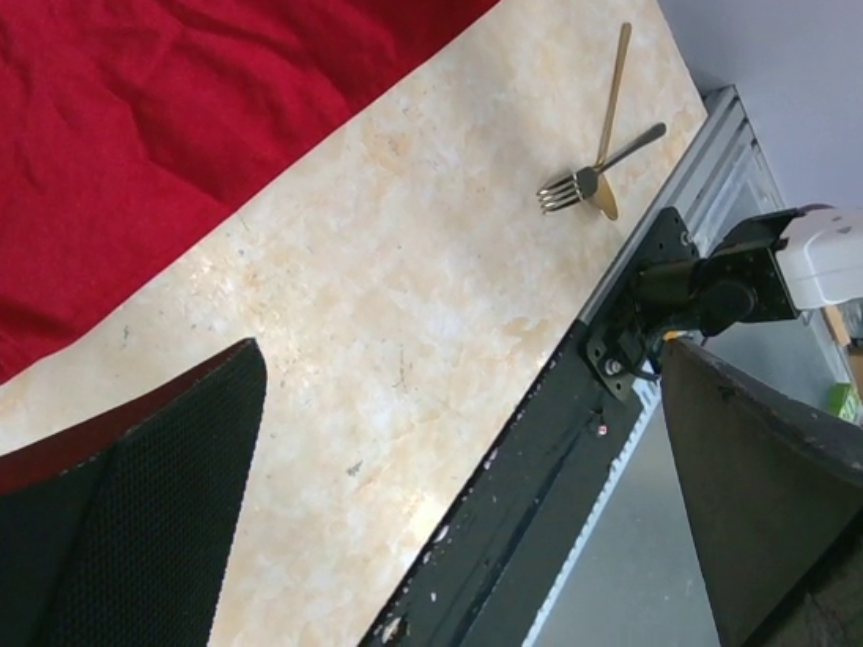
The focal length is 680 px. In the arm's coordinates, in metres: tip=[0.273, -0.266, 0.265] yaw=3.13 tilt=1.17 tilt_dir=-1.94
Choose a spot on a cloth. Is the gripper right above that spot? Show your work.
Cloth: pixel (77, 57)
Where the gripper would land: (139, 371)
Gap right in the picture ≈ -0.044 m
Gap up in the picture ≈ 0.151 m
Picture right, in the arm's axes = (cos(yaw), sin(yaw)) = (cos(3.13), sin(3.13)) = (-1.000, 0.012)
Picture up, in the arm's axes = (-sin(yaw), cos(yaw)) = (-0.012, -1.000)
Move = gap right × picture right + gap up × picture up = -0.044 × (-1.000, 0.012) + 0.151 × (-0.012, -1.000) = (0.042, -0.152) m
Goal = tip + move = (0.273, -0.266) + (0.042, -0.152) = (0.315, -0.418) m
Length of the move = √(0.042² + (-0.152)²) = 0.158 m
Lined up (within 0.02 m)? 0.158 ≥ 0.02, so no
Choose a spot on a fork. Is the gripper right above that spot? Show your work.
Fork: pixel (575, 186)
Where the gripper would land: (139, 371)
Gap right in the picture ≈ 0.321 m
Gap up in the picture ≈ 0.157 m
Picture right, in the arm's axes = (cos(yaw), sin(yaw)) = (cos(3.13), sin(3.13)) = (-1.000, 0.012)
Picture up, in the arm's axes = (-sin(yaw), cos(yaw)) = (-0.012, -1.000)
Move = gap right × picture right + gap up × picture up = 0.321 × (-1.000, 0.012) + 0.157 × (-0.012, -1.000) = (-0.323, -0.153) m
Goal = tip + move = (0.273, -0.266) + (-0.323, -0.153) = (-0.050, -0.419) m
Length of the move = √((-0.323)² + (-0.153)²) = 0.357 m
Lined up (within 0.02 m)? 0.357 ≥ 0.02, so no
